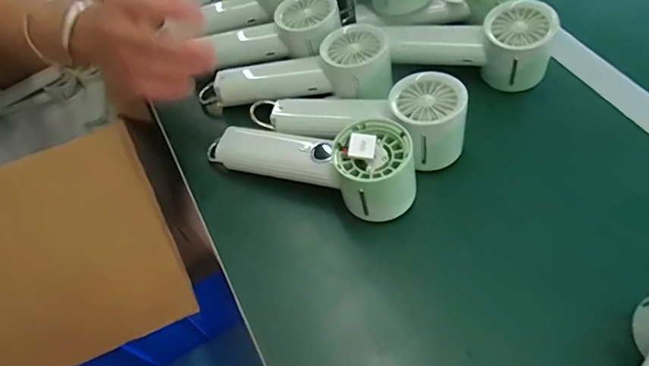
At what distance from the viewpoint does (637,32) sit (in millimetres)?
1182

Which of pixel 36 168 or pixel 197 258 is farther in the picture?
pixel 197 258

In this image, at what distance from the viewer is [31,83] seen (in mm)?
853

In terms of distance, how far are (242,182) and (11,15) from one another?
489mm

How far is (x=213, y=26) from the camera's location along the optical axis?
485 millimetres

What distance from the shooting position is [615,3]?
1180mm

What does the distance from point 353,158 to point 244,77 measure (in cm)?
16.4

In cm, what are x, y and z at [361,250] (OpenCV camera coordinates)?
(3.2, 5.8, 38.1)

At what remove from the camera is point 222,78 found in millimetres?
444

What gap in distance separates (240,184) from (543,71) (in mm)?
316

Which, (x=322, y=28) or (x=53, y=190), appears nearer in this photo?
(x=322, y=28)

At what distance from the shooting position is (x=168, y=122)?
0.455m

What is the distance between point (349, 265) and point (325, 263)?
2.2 centimetres

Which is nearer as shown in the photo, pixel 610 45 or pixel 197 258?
pixel 197 258

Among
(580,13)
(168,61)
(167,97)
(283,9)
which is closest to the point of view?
(168,61)

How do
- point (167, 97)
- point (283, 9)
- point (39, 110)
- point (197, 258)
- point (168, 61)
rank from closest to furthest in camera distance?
point (168, 61) < point (167, 97) < point (283, 9) < point (197, 258) < point (39, 110)

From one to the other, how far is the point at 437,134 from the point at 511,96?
5.26 inches

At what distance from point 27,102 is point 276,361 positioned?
0.778 meters

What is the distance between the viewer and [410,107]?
371 mm

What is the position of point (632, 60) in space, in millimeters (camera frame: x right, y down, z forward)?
(835, -332, 1203)

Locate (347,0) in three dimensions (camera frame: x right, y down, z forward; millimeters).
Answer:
(26, -209, 508)

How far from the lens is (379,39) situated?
412 mm

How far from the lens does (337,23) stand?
17.17 inches
